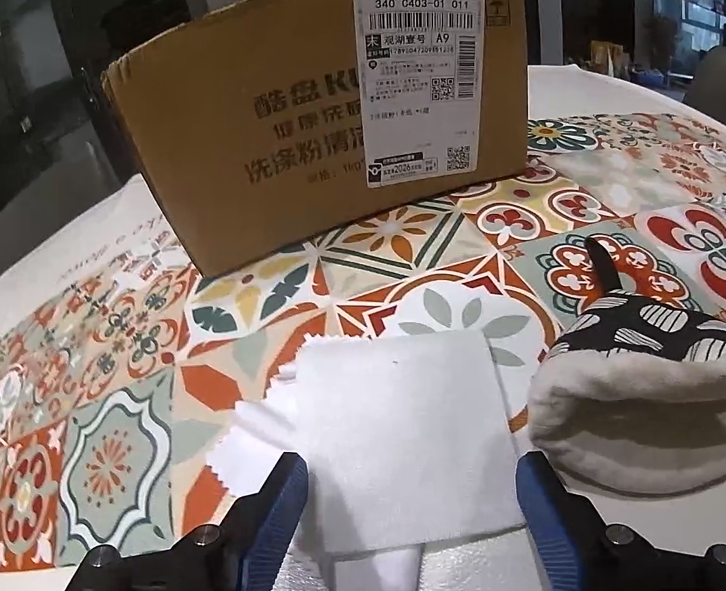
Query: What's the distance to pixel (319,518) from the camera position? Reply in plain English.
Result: Pixel (319,518) is at a depth of 112 mm.
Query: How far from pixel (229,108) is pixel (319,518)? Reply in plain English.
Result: In the real scene, pixel (319,518) and pixel (229,108) are separated by 187 mm, point to point.
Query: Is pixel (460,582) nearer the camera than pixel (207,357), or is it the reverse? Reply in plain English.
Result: When pixel (460,582) and pixel (207,357) are compared by distance to the camera, the closer is pixel (460,582).
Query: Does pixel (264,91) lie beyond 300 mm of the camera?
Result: no
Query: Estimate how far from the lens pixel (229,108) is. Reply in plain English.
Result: The distance from the camera to pixel (229,108) is 175 mm.
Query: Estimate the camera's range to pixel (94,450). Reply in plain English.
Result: The camera is separated from pixel (94,450) by 161 mm.
